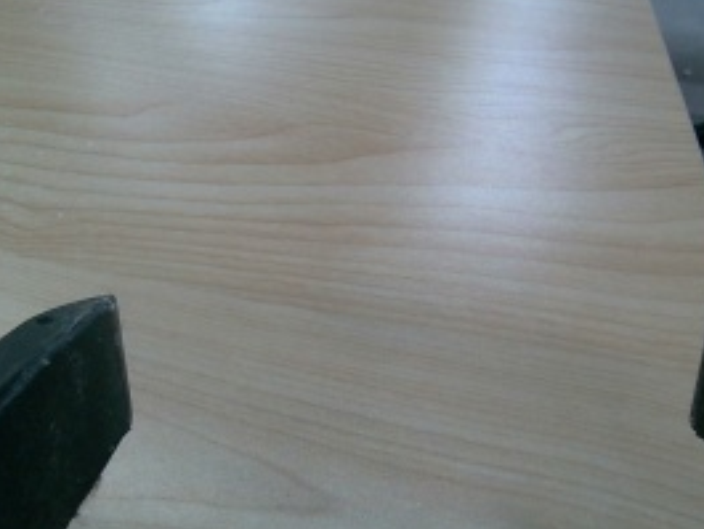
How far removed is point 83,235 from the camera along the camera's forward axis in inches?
6.64

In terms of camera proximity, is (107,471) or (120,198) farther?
(120,198)

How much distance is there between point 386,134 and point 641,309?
0.337 ft

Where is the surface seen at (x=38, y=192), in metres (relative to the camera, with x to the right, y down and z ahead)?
(-0.097, -0.022, 0.182)

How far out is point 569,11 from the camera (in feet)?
0.913

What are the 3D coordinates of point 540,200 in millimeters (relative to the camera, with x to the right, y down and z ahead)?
(60, -20, 182)

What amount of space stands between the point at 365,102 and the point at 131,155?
3.40 inches

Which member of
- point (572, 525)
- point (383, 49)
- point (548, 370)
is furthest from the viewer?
point (383, 49)

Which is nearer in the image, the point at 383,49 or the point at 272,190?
the point at 272,190

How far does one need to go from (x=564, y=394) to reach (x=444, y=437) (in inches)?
1.22

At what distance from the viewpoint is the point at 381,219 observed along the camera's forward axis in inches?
6.89

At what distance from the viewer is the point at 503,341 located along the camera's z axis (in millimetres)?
144

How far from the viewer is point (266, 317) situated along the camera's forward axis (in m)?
0.148

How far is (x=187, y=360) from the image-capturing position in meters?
0.139

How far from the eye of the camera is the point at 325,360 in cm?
13.9

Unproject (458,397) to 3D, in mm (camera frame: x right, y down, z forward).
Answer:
(25, 31, 132)

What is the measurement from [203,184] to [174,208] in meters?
0.013

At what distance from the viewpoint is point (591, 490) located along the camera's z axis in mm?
117

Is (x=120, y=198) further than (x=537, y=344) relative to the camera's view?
Yes

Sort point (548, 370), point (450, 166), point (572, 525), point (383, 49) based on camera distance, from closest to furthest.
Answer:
1. point (572, 525)
2. point (548, 370)
3. point (450, 166)
4. point (383, 49)

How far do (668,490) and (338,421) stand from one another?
7.1 centimetres

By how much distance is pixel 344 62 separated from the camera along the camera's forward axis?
0.795ft

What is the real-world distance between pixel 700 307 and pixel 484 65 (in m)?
0.136
